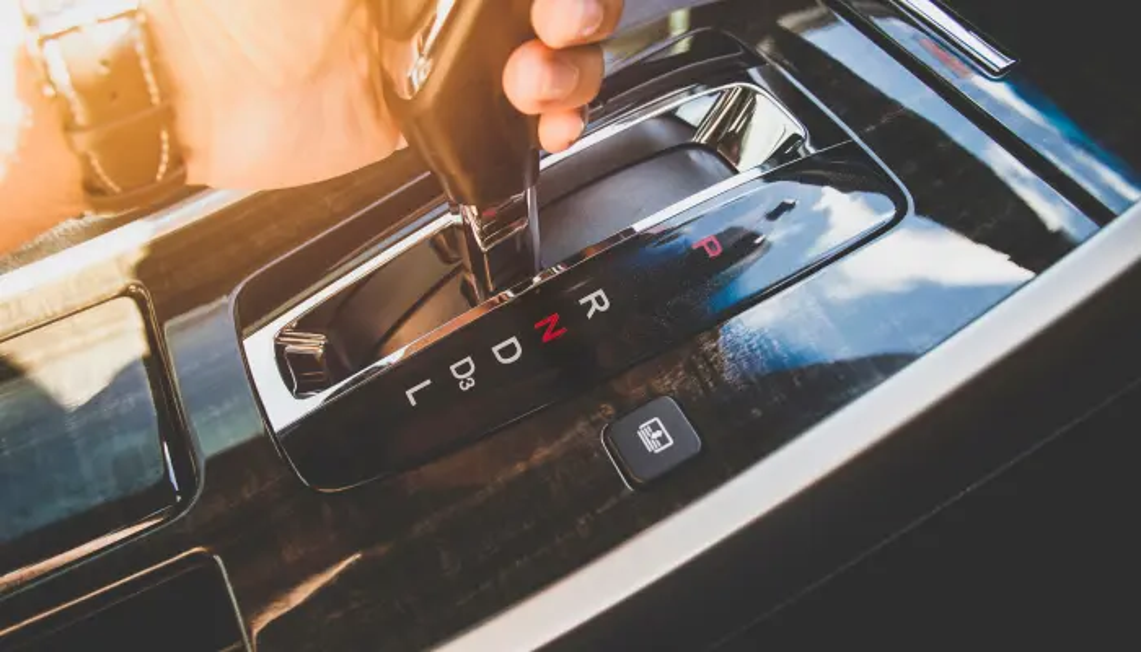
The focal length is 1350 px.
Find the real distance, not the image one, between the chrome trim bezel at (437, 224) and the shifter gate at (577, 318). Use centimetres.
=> About 5.7 centimetres.
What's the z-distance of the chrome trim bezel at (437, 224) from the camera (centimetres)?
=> Somewhere near 41.8 centimetres.
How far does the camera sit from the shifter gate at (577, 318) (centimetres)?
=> About 39.5 centimetres from the camera.
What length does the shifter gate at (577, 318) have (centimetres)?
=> 19.3 centimetres end to end.
